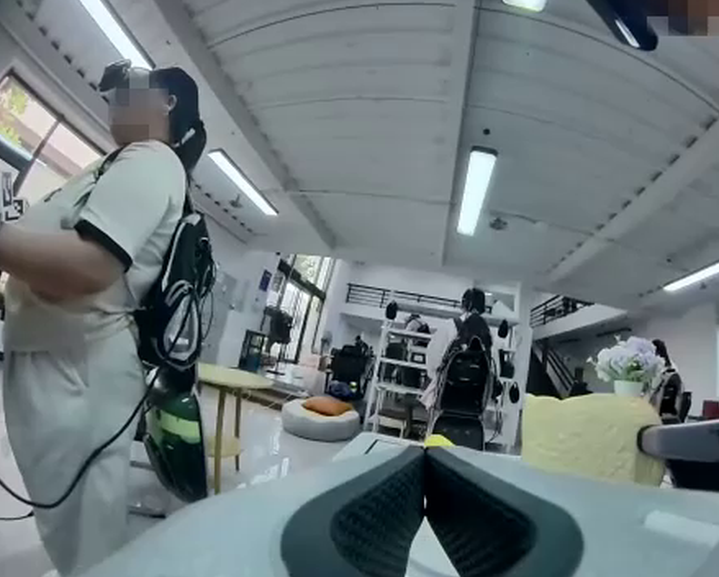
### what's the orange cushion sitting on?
The orange cushion is on a round, light-coloured pouf on the floor.

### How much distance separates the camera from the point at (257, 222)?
Roughly 4.5 meters from the viewpoint.

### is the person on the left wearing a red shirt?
No, the shirt is white.

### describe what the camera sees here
A bright indoor room with a white ceiling and strip lights, a person with a black backpack on the left, other people and white shelves further back, and dark gripper jaws in the foreground.

